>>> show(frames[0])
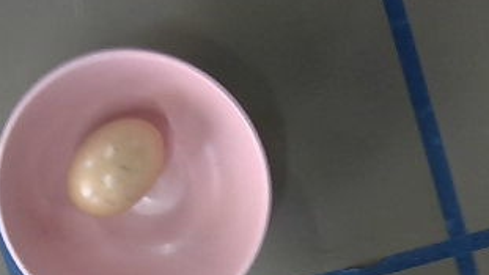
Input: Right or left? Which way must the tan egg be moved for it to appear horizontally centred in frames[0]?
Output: Right.
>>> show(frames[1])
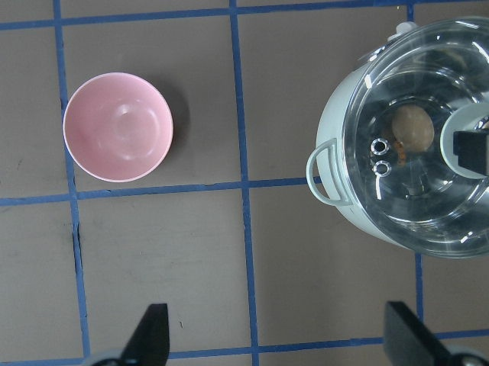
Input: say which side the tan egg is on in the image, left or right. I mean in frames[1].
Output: Right.
